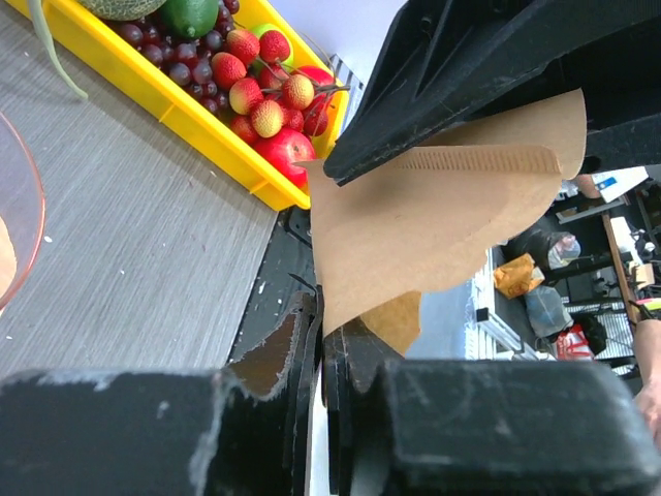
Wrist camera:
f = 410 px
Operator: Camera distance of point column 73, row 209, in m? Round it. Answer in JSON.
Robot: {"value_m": 0.34}
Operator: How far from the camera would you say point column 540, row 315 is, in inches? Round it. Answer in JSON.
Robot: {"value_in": 133}
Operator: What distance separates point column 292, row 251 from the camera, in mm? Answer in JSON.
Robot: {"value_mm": 514}
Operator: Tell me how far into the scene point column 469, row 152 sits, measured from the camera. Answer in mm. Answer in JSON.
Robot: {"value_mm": 130}
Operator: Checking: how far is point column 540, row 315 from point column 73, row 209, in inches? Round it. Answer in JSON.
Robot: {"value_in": 144}
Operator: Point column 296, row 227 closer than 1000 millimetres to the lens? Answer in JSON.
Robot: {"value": true}
